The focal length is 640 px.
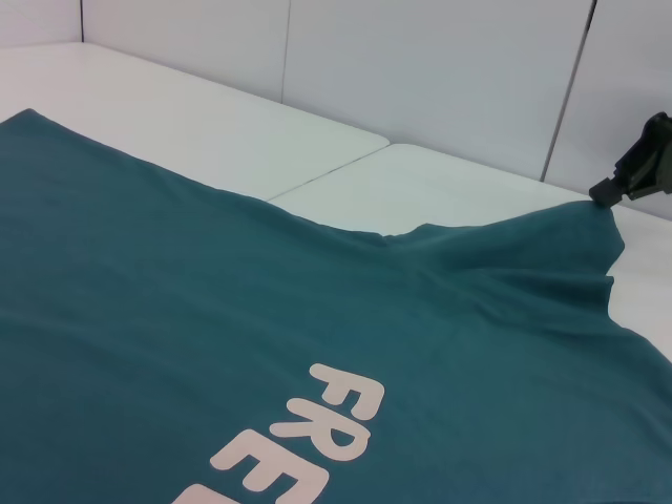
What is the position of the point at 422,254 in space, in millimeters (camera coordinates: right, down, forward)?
(78, -1, 532)

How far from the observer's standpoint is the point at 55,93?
31.56 inches

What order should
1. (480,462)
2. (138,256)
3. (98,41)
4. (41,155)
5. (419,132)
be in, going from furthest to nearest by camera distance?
(98,41), (419,132), (41,155), (138,256), (480,462)

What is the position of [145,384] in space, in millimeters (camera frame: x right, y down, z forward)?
(-101, 71, 354)

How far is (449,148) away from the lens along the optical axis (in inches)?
32.70

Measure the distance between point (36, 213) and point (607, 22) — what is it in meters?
0.603

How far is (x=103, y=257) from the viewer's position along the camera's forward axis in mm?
467

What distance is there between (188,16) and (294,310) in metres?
0.681

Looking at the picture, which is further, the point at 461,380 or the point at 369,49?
the point at 369,49

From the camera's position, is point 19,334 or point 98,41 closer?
point 19,334

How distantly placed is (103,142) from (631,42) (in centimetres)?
57.2

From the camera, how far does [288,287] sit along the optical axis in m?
0.468

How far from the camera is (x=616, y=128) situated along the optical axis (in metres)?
0.726

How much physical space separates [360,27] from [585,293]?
0.499 meters

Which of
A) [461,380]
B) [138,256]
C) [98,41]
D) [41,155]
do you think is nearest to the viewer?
[461,380]

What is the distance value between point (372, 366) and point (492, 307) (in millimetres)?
120

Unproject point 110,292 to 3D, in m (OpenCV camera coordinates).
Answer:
(-0.146, 0.024, 0.430)

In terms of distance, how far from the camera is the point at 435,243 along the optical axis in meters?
0.533

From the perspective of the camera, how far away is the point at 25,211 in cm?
51.3

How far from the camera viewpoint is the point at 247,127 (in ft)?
2.653

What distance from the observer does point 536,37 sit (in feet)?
2.412

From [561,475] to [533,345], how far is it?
11.4 centimetres

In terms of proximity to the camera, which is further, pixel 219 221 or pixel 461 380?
pixel 219 221
